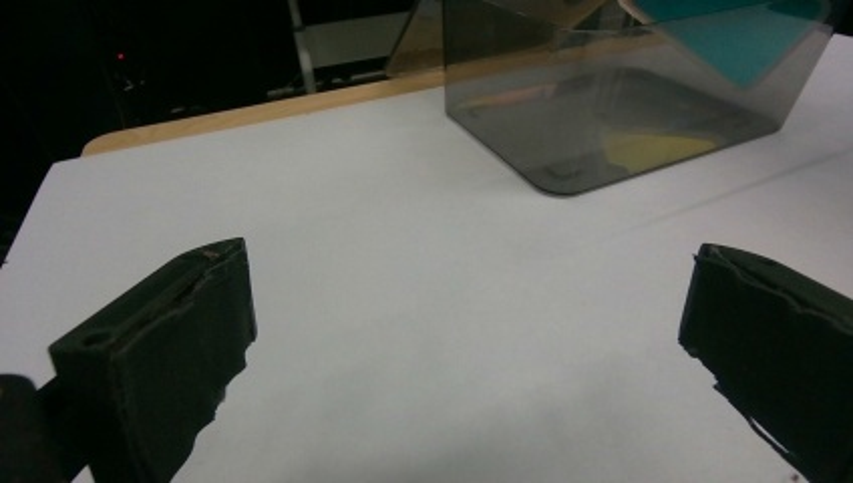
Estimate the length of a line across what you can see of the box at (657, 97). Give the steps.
True size ≈ 25.5 cm
Edge pixels: (445, 97), (795, 97)
Size in pixels = 795 - 445 = 350 px
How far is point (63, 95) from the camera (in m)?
1.043
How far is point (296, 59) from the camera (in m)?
1.591
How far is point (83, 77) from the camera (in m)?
1.044
